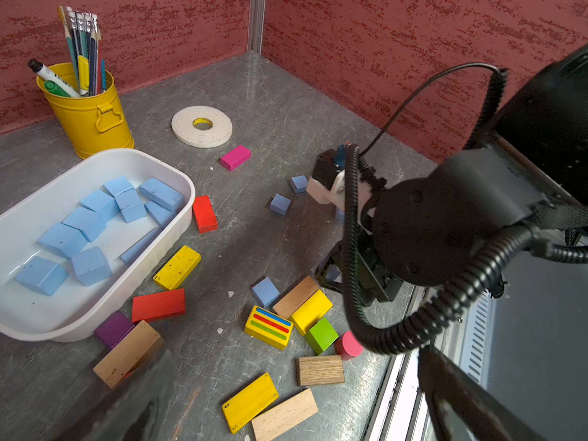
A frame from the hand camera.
In the photo, the red block near (x=162, y=305) is found to the left of the gripper.
In the photo, the wooden block near (x=142, y=342) is found to the left of the gripper.
In the photo, the blue cube near (x=42, y=276) is found to the left of the gripper.
In the photo, the white tub near (x=30, y=316) is found to the left of the gripper.
